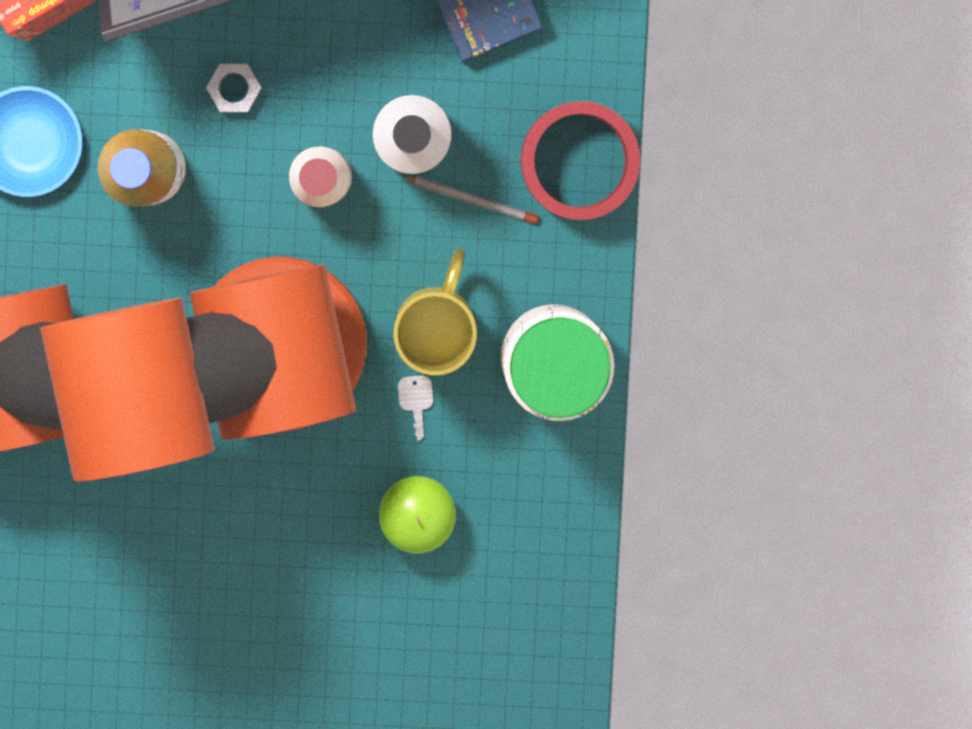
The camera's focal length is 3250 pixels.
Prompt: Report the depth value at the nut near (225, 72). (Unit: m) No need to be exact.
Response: 2.6 metres

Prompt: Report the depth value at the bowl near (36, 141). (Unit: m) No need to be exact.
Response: 2.7 metres

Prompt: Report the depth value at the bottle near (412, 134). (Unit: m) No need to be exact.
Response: 2.5 metres

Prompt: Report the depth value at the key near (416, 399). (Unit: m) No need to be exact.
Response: 2.7 metres

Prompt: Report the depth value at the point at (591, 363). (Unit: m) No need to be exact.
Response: 2.5 metres

